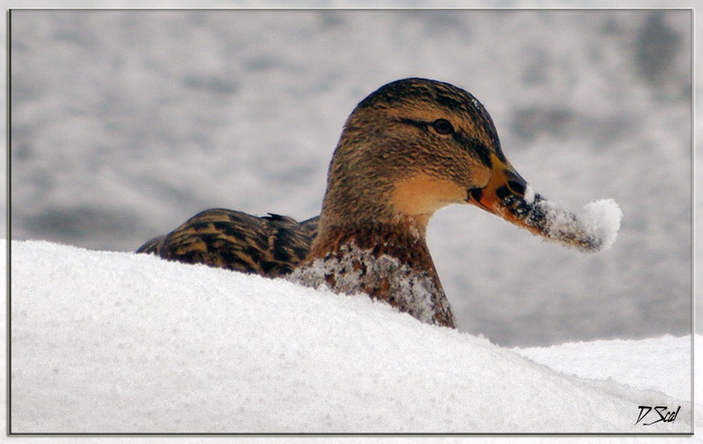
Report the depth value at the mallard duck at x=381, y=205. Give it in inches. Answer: It's about 17.6 in away.
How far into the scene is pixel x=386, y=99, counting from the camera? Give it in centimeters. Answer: Looks like 45.0 cm.
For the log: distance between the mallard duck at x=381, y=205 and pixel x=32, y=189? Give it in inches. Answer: Just about 5.7 in.
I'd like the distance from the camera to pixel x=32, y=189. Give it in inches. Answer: Pixel x=32, y=189 sits about 16.2 in away.
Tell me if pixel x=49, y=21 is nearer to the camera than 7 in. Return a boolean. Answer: False
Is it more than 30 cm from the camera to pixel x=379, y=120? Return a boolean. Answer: True
